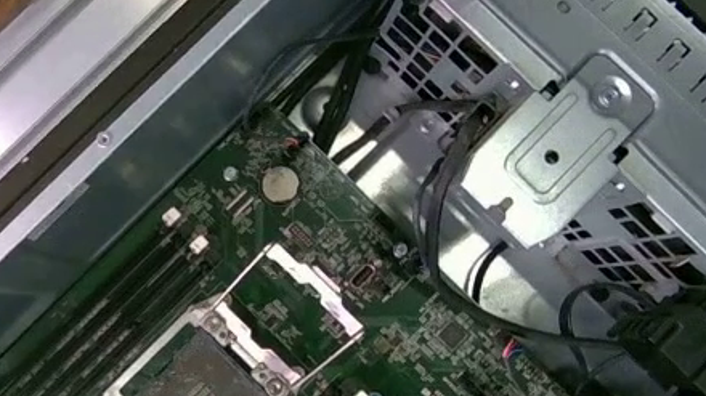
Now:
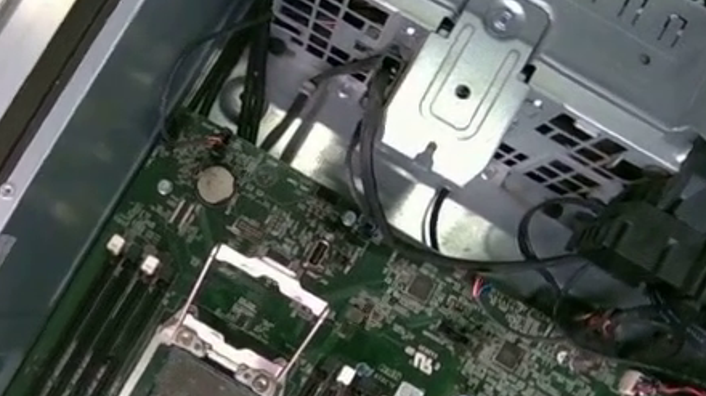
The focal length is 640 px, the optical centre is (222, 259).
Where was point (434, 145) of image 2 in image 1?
[510, 201]
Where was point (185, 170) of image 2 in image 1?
[254, 163]
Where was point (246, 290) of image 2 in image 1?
[283, 294]
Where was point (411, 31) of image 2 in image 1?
[515, 85]
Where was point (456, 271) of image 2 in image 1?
[490, 328]
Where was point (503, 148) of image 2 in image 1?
[571, 221]
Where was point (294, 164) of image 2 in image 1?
[359, 183]
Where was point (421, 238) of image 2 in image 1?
[463, 286]
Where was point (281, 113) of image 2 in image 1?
[359, 131]
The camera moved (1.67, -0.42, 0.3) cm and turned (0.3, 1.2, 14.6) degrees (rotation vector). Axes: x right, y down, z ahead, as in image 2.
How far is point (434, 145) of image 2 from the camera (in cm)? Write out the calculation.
Same point in image 1: (510, 201)
Lens distortion: small
With the camera's turn undone = (510, 201) rotated by (-0.3, -1.2, -14.6) degrees = (471, 136)
Parallax in x = 471 - 434 = 37 px
Pixels from centre = 471 - 222 = 249 px
Depth = (focal length × move right - pixels from centre × move ahead) / parallax = (640 × 1.67 - 249 × 0.3) / 37 = (1068.8 - 74.7) / 37 = 994.1 / 37 = 26.9 cm
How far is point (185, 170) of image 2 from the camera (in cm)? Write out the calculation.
Same point in image 1: (254, 163)
Lens distortion: small
With the camera's turn undone = (254, 163) rotated by (-0.3, -1.2, -14.6) degrees = (216, 163)
Parallax in x = 216 - 185 = 31 px
Pixels from centre = 216 - 222 = -6 px
Depth = (focal length × move right - pixels from centre × move ahead) / parallax = (640 × 1.67 - (-6) × 0.3) / 31 = (1068.8 - (-1.8)) / 31 = 1070.6 / 31 = 34.5 cm
